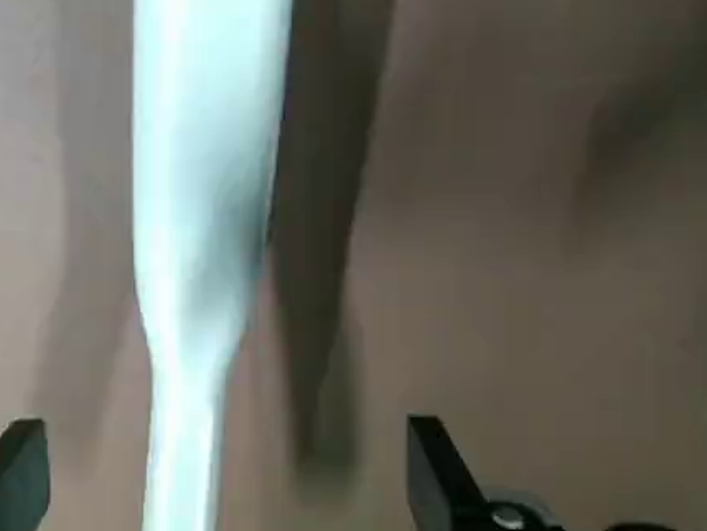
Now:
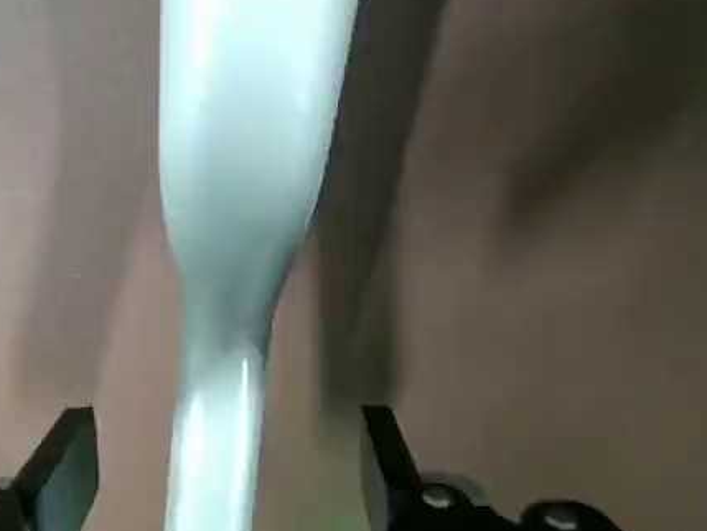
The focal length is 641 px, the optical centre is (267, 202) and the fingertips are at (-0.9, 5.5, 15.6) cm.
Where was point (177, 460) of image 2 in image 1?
[148, 502]
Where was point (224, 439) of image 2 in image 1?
[189, 462]
